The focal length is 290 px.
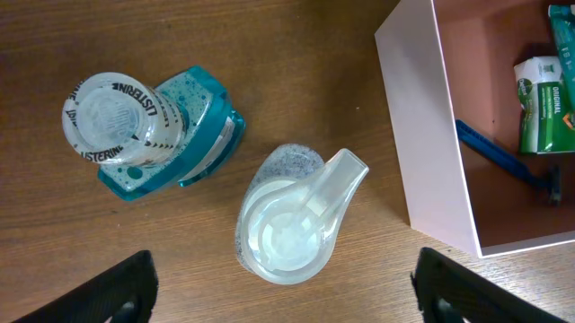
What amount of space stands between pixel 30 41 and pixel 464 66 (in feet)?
1.344

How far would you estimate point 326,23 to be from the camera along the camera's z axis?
279 millimetres

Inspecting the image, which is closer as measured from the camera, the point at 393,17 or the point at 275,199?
the point at 275,199

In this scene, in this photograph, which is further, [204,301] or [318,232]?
[204,301]

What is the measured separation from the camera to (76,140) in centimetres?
9.5

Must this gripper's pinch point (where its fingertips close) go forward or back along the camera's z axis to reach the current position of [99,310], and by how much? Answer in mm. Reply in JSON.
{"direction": "back", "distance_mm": 28}

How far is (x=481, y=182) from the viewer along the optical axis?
0.914ft

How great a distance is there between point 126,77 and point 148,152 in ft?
0.085

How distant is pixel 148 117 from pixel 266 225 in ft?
0.181

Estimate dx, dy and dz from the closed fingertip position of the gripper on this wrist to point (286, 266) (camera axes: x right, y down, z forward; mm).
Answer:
(0, 5, 12)

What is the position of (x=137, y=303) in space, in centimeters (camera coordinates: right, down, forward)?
(-4.4, 4.1, 8.4)

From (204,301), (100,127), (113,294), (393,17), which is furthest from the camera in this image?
(204,301)

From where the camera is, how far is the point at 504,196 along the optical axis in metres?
0.278

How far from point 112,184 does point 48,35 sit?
8.96 inches

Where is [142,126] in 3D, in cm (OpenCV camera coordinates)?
(-4.9, -1.2, 9.7)

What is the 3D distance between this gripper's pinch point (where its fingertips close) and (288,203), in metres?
0.022

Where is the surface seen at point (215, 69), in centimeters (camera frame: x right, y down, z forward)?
(-6.9, -8.7, 27.3)

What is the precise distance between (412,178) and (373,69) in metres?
0.110

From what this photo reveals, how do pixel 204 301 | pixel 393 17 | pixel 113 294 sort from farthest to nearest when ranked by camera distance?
pixel 204 301 → pixel 393 17 → pixel 113 294

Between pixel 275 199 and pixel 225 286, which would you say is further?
pixel 225 286

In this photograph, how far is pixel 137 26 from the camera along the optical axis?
0.271 meters

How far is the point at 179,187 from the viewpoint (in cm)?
26.9

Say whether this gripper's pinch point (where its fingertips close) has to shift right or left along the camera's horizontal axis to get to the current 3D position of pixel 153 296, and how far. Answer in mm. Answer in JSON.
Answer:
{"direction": "left", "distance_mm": 43}

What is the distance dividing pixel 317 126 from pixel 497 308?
0.740 feet

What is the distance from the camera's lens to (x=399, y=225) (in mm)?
277

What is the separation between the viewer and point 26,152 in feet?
0.869

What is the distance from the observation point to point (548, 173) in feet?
0.897
